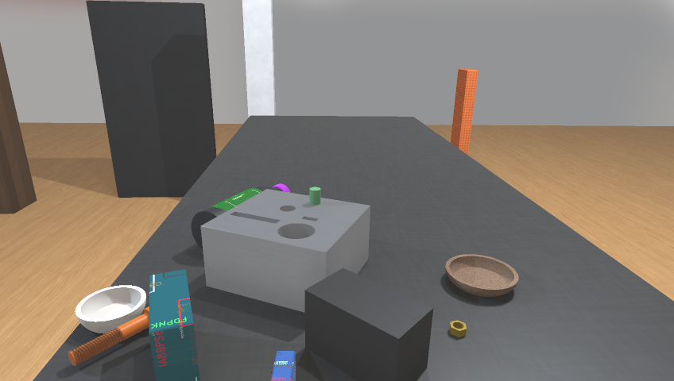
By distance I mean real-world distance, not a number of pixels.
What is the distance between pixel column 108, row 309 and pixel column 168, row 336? 144 mm
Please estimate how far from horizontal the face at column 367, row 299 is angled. 0 degrees
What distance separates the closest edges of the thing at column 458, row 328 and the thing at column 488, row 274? 49 mm
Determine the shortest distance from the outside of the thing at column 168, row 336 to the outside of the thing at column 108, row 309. 26 mm
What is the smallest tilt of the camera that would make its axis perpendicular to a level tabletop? 71 degrees
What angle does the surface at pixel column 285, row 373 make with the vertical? 90 degrees
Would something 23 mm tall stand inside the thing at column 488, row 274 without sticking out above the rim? Nope
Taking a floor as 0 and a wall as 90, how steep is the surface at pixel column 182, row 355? 90 degrees
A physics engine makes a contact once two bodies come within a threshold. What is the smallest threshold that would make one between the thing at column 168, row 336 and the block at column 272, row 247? 61 mm
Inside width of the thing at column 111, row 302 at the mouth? 46 mm
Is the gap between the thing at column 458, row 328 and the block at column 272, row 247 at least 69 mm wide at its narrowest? Yep
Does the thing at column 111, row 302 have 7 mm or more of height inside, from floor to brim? Yep
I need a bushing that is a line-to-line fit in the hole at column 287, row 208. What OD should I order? 17 mm
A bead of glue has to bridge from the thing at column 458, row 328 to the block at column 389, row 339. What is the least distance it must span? 48 mm
